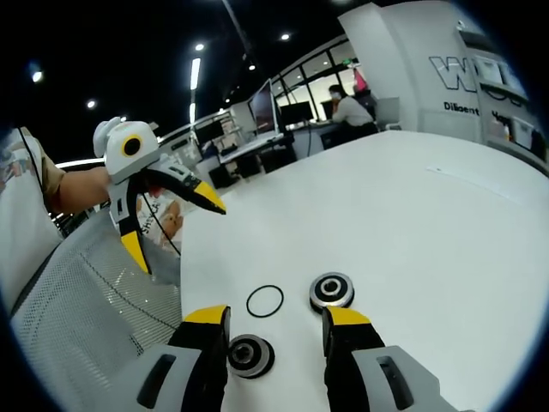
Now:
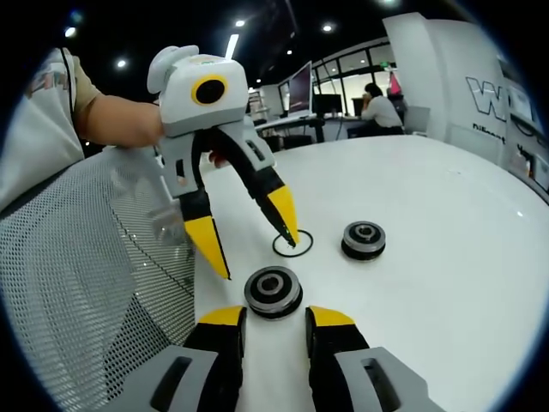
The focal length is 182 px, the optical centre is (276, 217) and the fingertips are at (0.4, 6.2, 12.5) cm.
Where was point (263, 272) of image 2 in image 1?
[236, 341]
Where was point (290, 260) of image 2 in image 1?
[263, 320]
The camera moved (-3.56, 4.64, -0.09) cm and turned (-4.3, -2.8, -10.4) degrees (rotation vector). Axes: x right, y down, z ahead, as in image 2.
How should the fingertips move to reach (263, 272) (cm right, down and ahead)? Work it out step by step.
Match in image 1: (236, 341)
Lens distortion: too large to triangulate
Depth by eye ≈ 14.0 cm
Right of the camera ≈ -1.0 cm
Down from the camera ≈ 4.4 cm
From the fingertips = (right, down, depth) − fingertips = (-1.0, 4.4, 14.0) − (0.4, 6.2, 12.5) = (-1.4, -1.8, 1.5) cm
Between the fingers? no
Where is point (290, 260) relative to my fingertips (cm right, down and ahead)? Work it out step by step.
Match in image 1: (263, 320)
Lens distortion: too large to triangulate
Depth by eye ≈ 17.1 cm
Right of the camera = (x − centre x) × depth ÷ focal length = (290 − 276) × 17.1 ÷ 182 = 1.3 cm
Down from the camera = (y − centre y) × depth ÷ focal length = (260 − 217) × 17.1 ÷ 182 = 4.0 cm
From the fingertips = (right, down, depth) − fingertips = (1.3, 4.0, 17.1) − (0.4, 6.2, 12.5) = (0.9, -2.2, 4.6) cm
Between the fingers? no
